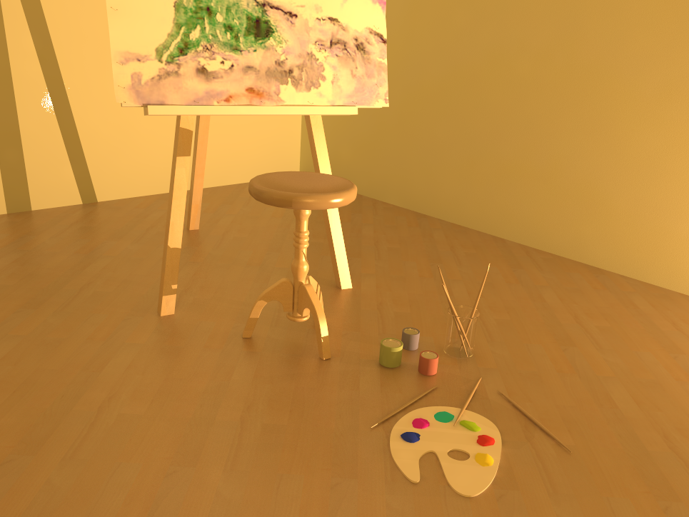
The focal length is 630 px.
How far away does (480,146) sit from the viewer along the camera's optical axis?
3.47 meters

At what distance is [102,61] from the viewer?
3459 mm

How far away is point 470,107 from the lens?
3478mm

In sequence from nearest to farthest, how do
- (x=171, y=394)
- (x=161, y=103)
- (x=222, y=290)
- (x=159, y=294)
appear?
(x=171, y=394), (x=161, y=103), (x=159, y=294), (x=222, y=290)

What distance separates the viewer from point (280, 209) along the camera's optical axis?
3757 mm

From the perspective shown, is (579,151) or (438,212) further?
(438,212)

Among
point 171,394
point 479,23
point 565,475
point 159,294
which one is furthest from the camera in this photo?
point 479,23

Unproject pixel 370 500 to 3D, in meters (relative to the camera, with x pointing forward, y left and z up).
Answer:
(1.45, -0.06, -0.56)

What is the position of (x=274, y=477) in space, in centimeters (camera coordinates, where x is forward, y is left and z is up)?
(151, 17, -52)

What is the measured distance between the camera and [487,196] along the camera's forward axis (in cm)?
350

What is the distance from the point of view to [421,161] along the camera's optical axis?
12.5 feet

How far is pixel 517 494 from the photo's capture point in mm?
1504

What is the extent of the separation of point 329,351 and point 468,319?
46 cm

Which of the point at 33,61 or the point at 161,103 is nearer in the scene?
the point at 161,103

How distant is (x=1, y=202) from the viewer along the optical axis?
3308mm

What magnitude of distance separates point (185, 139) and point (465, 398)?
4.26ft

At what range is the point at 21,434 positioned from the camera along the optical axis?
5.25ft

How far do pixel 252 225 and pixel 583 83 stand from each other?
180 centimetres

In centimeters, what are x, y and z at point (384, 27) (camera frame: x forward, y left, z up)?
(250, -16, 91)

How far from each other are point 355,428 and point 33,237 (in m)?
2.07

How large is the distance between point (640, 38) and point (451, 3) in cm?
106

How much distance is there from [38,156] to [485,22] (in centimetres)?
247
